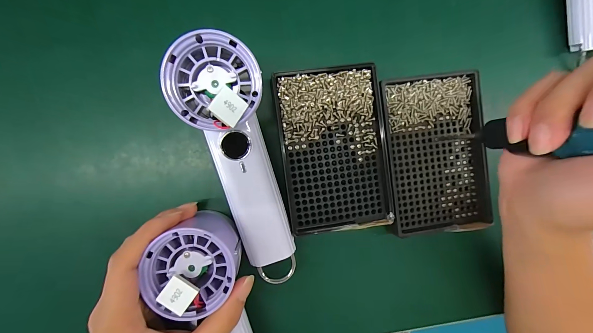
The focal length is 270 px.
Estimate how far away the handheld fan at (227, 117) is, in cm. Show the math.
Endpoints: (173, 41), (294, 272)
Real size ~ 20.1 cm
Size in pixels = sqrt((294 - 173)**2 + (272 - 41)**2) = 261 px
Depth = focal length * real size / size in pixels = 270 * 20.1 / 261 = 20.8 cm
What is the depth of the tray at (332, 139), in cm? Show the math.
Endpoints: (325, 67), (344, 230)
Real size ~ 14.0 cm
Size in pixels = sqrt((344 - 325)**2 + (230 - 67)**2) = 164 px
Depth = focal length * real size / size in pixels = 270 * 14.0 / 164 = 23.0 cm
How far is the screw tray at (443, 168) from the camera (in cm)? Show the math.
Endpoints: (430, 75), (446, 232)
Real size ~ 14.1 cm
Size in pixels = sqrt((446 - 430)**2 + (232 - 75)**2) = 158 px
Depth = focal length * real size / size in pixels = 270 * 14.1 / 158 = 24.1 cm
